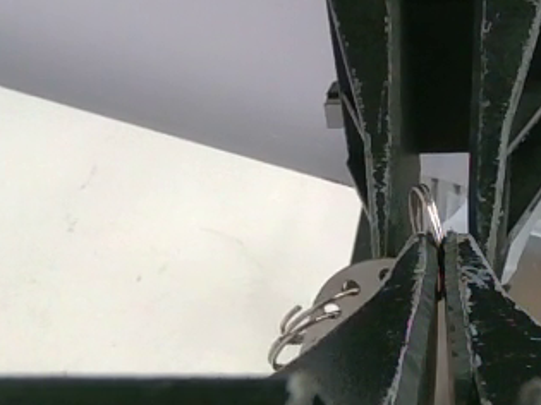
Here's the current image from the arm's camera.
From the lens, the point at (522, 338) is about 3.4 inches away.
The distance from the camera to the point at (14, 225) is 29.4 inches.
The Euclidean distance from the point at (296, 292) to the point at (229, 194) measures 5.9 inches.
